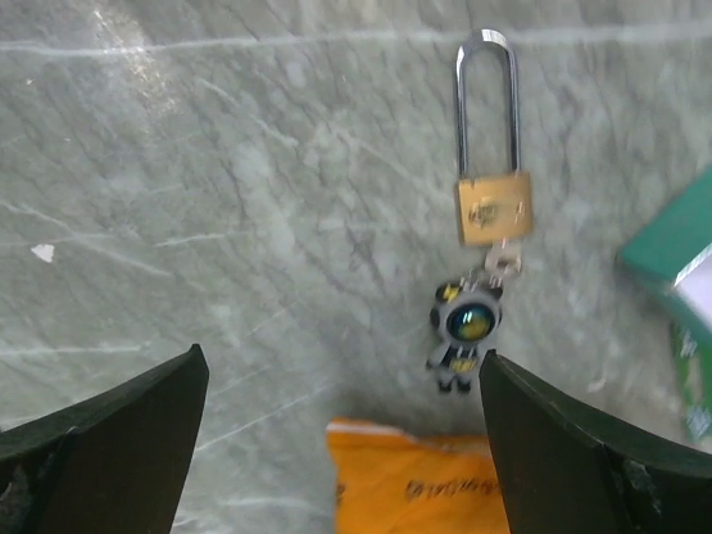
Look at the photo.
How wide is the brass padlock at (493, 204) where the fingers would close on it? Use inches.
1.0 in.

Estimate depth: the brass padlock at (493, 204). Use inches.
8.1 in.

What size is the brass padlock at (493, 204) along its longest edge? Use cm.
8.2 cm.

